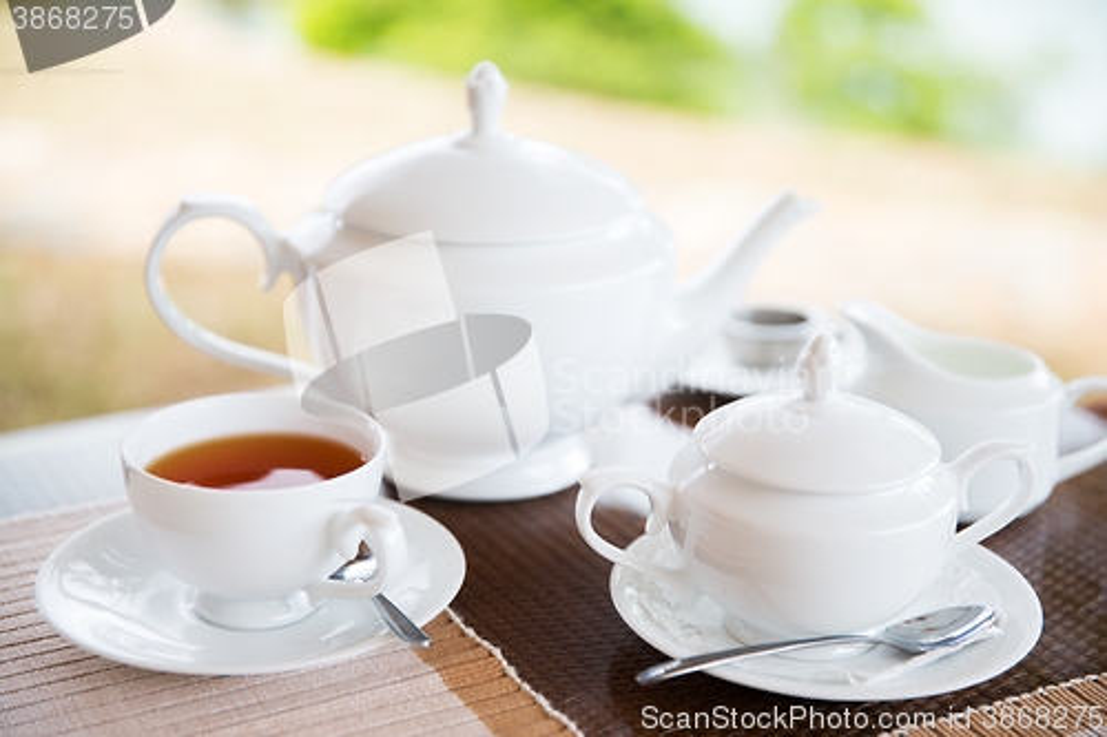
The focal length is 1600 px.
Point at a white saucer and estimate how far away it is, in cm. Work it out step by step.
Position in the image: (169, 629)
Opposite edges: (36, 603), (452, 598)
Apparent span = √((452 - 36)² + (603 - 598)²) = 416 px
True span ≈ 14.2 cm
Distance from the camera = focal length × true span / apparent span = 1600 × 14.2 / 416 = 54.6 cm
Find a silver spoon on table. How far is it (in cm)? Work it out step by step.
Position in the image: (893, 634)
Opposite edges: (636, 678), (995, 620)
Apparent span = √((995 - 636)² + (678 - 620)²) = 364 px
True span ≈ 12.2 cm
Distance from the camera = focal length × true span / apparent span = 1600 × 12.2 / 364 = 53.6 cm
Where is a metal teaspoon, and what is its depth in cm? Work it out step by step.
Position in the image: (384, 600)
Opposite edges: (350, 561), (421, 647)
Apparent span = √((421 - 350)² + (647 - 561)²) = 112 px
True span ≈ 3.7 cm
Distance from the camera = focal length × true span / apparent span = 1600 × 3.7 / 112 = 52.9 cm
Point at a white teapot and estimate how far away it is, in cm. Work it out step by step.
Position in the image: (505, 268)
Opposite edges: (173, 215), (731, 302)
Apparent span = √((731 - 173)² + (302 - 215)²) = 565 px
True span ≈ 23.1 cm
Distance from the camera = focal length × true span / apparent span = 1600 × 23.1 / 565 = 65.4 cm
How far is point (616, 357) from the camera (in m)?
0.661
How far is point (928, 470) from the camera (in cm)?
52.3
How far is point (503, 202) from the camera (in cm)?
64.4
